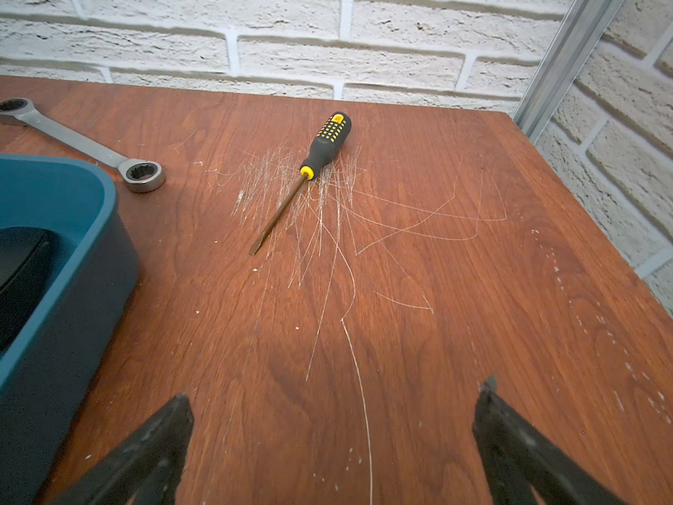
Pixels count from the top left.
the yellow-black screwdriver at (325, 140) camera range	28.0 centimetres.
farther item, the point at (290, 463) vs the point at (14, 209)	The point at (14, 209).
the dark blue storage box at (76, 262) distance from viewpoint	11.8 centimetres.
